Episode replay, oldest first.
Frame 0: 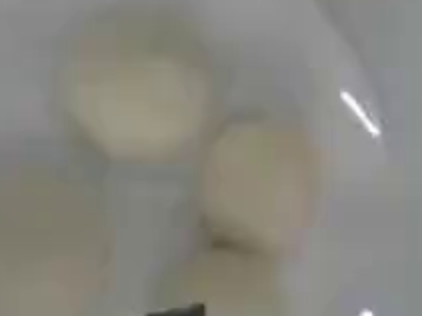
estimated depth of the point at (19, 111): 33.6 cm.
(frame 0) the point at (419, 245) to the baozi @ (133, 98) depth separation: 10.1 cm.
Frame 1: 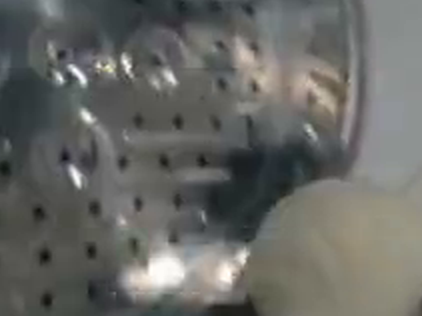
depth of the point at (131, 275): 37.4 cm.
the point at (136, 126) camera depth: 37.6 cm.
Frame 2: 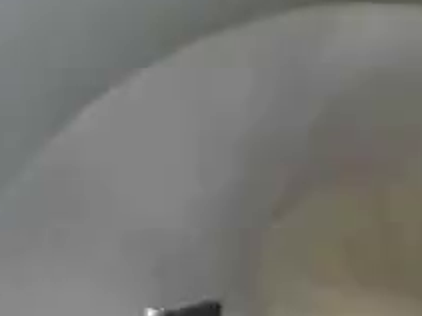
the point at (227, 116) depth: 22.0 cm.
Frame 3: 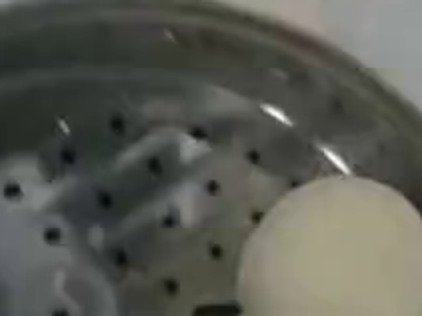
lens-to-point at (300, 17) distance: 26.1 cm.
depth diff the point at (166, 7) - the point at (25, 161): -4.7 cm.
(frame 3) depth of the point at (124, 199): 28.1 cm.
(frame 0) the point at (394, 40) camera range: 46.9 cm.
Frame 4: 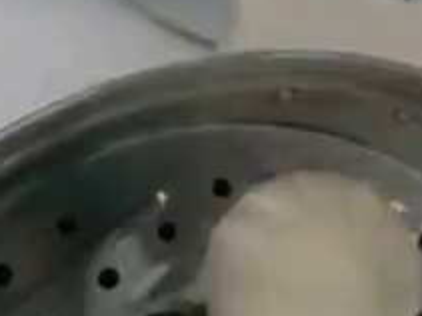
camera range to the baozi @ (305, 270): 20.8 cm.
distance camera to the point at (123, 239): 23.0 cm.
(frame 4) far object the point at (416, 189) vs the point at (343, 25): The point at (416, 189).
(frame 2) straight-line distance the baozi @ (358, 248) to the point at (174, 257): 6.4 cm.
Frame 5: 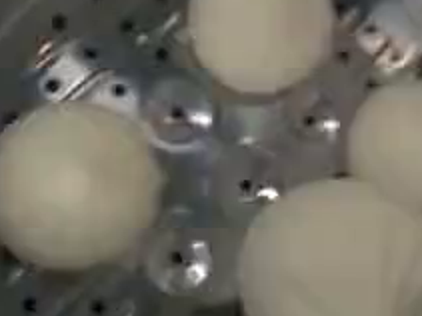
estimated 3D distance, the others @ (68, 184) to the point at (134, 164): 3.1 cm.
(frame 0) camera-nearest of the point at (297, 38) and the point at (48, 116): The point at (48, 116).
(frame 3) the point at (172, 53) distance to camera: 27.3 cm.
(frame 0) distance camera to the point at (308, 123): 41.6 cm.
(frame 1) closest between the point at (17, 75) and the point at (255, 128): The point at (17, 75).
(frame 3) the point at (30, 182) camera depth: 27.2 cm.
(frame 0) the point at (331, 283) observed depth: 41.9 cm.
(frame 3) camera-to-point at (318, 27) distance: 26.3 cm.
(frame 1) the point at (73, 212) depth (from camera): 35.9 cm.
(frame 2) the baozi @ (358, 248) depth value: 23.2 cm.
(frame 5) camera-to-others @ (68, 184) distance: 28.1 cm.
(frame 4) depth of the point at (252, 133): 24.6 cm.
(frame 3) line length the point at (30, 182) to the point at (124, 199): 3.7 cm.
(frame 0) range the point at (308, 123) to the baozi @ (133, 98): 11.7 cm.
